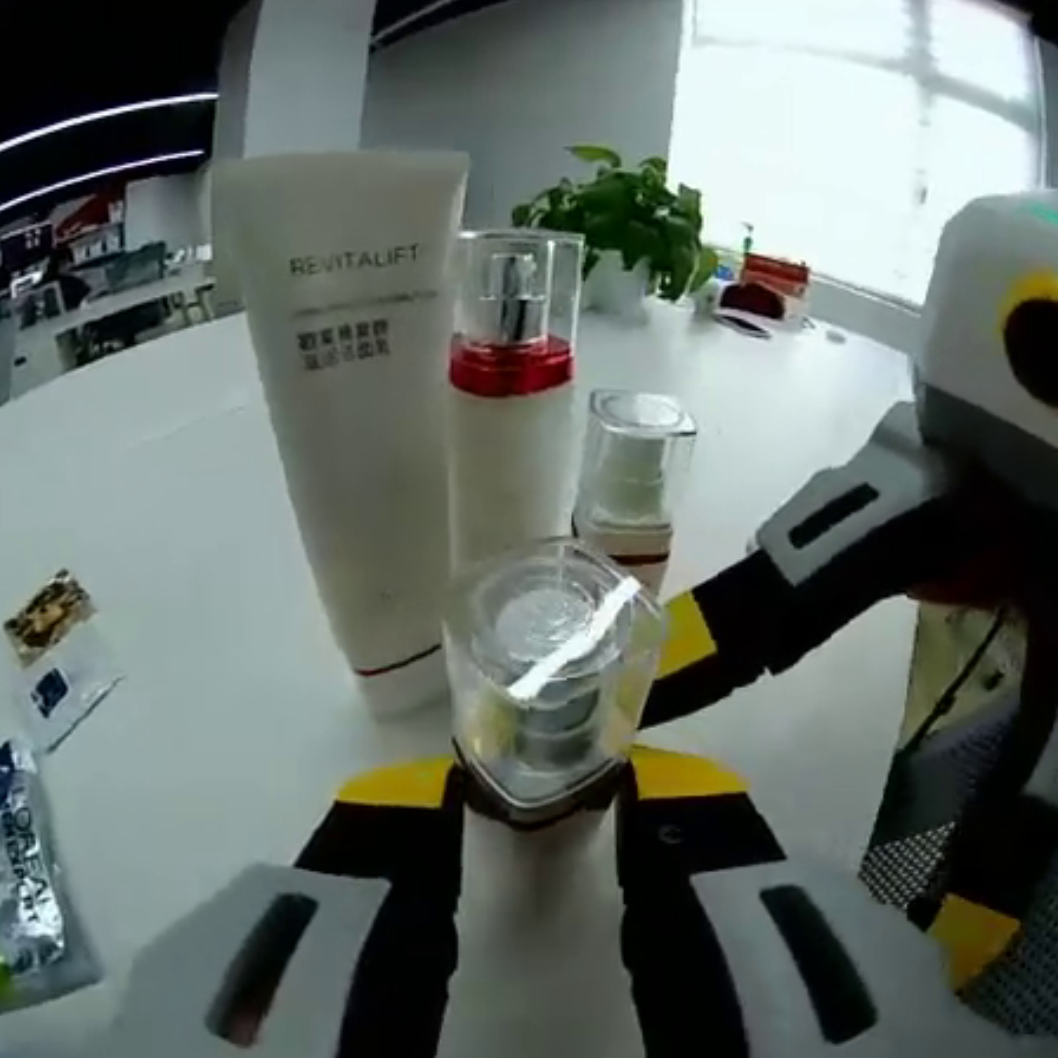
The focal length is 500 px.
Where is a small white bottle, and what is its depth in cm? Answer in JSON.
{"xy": [641, 433], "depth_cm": 12.6}
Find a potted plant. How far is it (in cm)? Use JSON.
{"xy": [641, 230], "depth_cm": 73.5}
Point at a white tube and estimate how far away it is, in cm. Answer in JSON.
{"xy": [343, 237], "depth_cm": 9.4}
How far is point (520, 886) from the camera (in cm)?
13.1
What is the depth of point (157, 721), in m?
0.156
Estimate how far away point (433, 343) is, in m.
0.122
